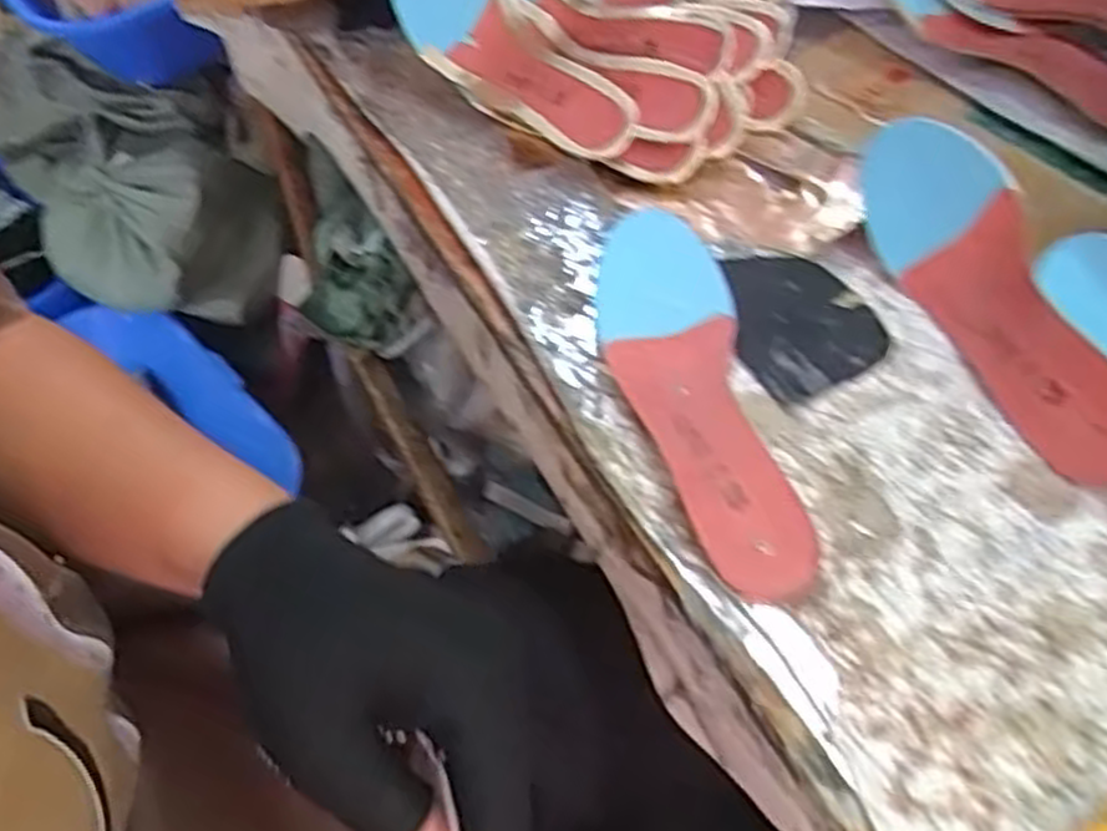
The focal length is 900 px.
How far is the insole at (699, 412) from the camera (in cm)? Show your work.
Opposite edges: (632, 211), (771, 605)
Physical size ≈ 20.6 cm
Size in the image = √((771 - 632)² + (605 - 211)²) = 418 px
Distance from the camera = focal length · physical size / size in the image = 900 · 20.6 / 418 = 44.4 cm
